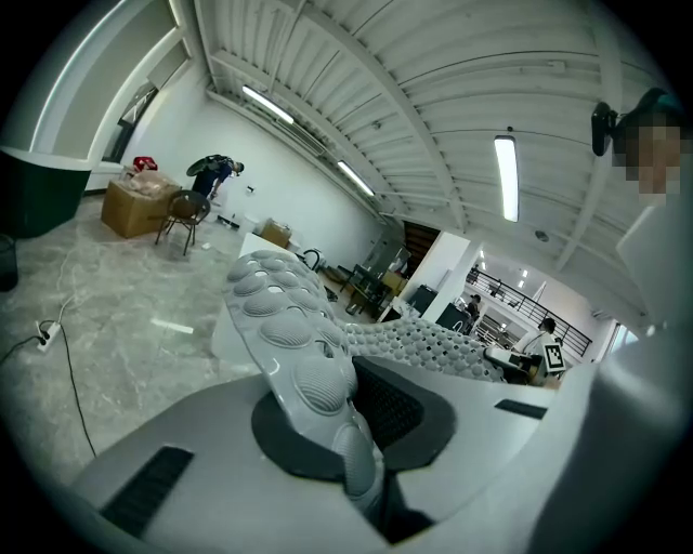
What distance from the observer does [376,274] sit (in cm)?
431.6

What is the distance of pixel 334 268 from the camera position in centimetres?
576.0

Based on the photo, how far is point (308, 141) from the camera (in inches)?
120.95

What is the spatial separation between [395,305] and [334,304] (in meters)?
1.19

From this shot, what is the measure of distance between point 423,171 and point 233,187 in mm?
4227

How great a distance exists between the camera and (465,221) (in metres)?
2.81

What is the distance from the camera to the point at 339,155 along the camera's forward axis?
134.33 inches

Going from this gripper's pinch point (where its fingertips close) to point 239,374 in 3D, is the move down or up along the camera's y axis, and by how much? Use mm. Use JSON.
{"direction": "down", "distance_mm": 595}

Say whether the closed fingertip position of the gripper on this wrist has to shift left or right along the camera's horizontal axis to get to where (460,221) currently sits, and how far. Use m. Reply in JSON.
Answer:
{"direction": "right", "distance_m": 2.205}

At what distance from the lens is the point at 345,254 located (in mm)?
5776

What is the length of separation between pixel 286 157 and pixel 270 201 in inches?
49.03

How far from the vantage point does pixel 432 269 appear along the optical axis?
3886 mm

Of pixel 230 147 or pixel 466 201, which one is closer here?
pixel 466 201

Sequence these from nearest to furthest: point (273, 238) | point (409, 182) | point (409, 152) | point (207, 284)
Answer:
point (207, 284)
point (409, 152)
point (409, 182)
point (273, 238)

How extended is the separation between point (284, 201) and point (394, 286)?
359.7cm

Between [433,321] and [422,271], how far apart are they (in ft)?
4.20

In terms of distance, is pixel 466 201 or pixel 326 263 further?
pixel 326 263

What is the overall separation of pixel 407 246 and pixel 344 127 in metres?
3.91

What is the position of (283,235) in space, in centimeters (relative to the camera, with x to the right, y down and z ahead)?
(-156.2, -100.0, 376.8)

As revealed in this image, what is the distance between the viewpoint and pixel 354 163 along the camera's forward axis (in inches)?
136.61

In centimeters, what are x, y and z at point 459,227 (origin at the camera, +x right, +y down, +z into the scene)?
(235.5, -102.2, 296.8)

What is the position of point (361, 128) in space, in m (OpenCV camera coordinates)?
(0.232, -2.507, 2.197)

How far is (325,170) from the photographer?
12.833ft

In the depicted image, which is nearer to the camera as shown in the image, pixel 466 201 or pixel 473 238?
pixel 466 201

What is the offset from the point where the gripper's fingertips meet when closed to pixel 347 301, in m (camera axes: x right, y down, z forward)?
(-0.016, 0.545, 3.743)

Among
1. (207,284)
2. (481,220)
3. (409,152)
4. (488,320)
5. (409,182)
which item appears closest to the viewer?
(207,284)

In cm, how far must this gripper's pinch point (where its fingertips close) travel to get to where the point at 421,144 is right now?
247.9
